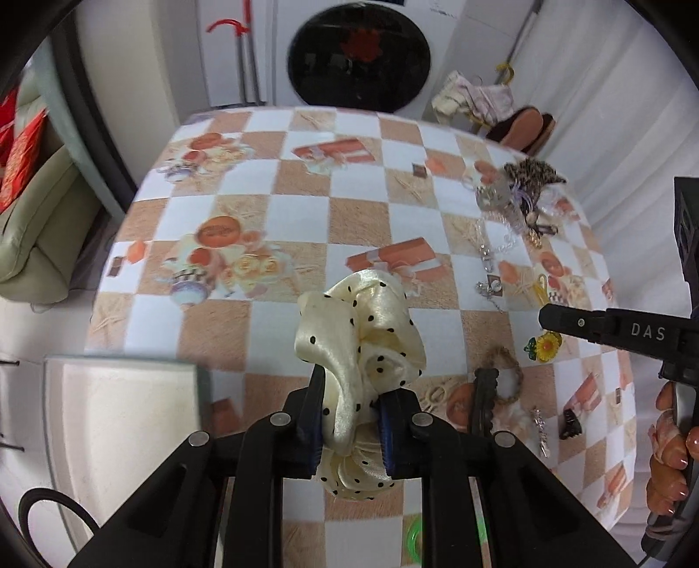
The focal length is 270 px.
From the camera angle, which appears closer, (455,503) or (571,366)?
(455,503)

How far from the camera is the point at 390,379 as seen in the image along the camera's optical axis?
0.092 meters

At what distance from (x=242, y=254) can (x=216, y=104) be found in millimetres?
968

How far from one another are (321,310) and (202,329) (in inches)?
6.82

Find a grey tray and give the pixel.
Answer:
[118,420]

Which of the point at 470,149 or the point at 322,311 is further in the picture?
the point at 470,149

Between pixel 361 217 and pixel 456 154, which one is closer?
pixel 361 217

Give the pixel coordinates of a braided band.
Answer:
(507,372)

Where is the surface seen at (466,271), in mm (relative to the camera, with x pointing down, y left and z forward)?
(-29, -124, 275)

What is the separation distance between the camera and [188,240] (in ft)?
0.790

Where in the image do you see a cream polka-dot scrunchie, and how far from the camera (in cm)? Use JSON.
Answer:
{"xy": [361, 332], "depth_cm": 9.3}

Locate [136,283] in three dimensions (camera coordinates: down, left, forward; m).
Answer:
(-0.015, 0.225, 0.213)

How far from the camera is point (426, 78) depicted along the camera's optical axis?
27.61 inches

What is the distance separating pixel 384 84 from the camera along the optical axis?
2.387ft

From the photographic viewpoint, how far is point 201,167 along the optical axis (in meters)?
0.280

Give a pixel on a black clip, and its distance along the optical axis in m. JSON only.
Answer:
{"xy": [483, 400], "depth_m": 0.214}

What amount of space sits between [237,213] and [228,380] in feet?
0.563

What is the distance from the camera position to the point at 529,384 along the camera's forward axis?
236 millimetres

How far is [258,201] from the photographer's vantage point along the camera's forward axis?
0.270 metres

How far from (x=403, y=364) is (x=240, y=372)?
6.34 inches

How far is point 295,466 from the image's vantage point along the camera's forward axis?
6.6 centimetres
